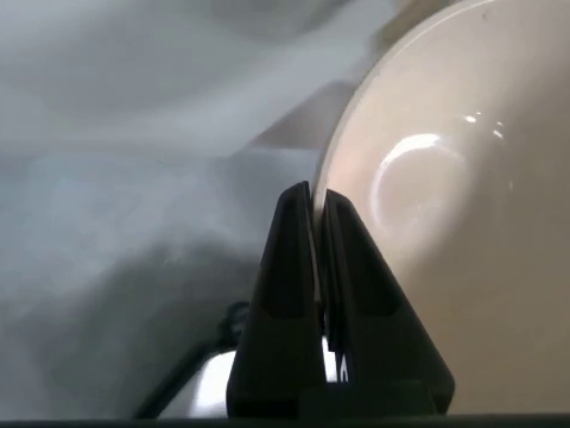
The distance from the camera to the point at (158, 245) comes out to 72.1 centimetres.
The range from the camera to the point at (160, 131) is 47.8 centimetres.
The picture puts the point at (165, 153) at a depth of 60.7 centimetres.
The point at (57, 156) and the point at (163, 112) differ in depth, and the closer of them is the point at (163, 112).
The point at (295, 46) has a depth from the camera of 27.6 centimetres.
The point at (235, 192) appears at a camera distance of 78.2 centimetres.
